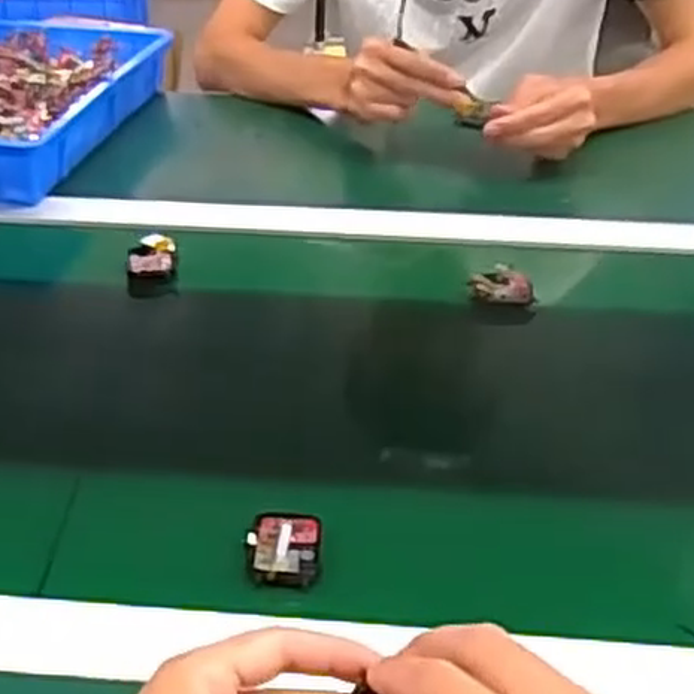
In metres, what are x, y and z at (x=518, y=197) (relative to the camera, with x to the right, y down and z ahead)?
(0.160, -0.141, 0.949)

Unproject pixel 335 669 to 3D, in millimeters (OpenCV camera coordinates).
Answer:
(-6, 123, 406)

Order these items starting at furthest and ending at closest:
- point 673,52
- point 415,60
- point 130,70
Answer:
point 673,52
point 130,70
point 415,60

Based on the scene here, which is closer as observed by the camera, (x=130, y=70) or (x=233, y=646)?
(x=233, y=646)

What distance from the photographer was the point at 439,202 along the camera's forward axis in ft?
3.129

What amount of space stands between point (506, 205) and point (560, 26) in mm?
265

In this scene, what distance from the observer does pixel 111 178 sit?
99.2cm

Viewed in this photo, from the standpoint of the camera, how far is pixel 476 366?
1189mm

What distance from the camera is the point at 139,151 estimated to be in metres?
1.015

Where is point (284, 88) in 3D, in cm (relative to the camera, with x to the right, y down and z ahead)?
(-6.3, -26.2, 100.0)

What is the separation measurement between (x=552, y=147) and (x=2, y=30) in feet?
2.009

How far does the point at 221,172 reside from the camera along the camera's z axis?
998 mm

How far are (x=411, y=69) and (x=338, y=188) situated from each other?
15.1 cm

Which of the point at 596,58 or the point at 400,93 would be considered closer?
the point at 400,93

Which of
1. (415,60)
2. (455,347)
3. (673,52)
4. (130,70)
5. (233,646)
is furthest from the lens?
(455,347)

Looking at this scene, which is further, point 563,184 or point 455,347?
point 455,347

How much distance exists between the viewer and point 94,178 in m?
0.987

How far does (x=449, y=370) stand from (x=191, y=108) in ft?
1.383

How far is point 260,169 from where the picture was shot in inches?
39.15

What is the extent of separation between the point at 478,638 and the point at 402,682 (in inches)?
1.23

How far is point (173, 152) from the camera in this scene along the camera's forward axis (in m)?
1.015

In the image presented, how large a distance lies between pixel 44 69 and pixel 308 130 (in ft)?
0.940

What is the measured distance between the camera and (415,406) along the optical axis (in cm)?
118.7
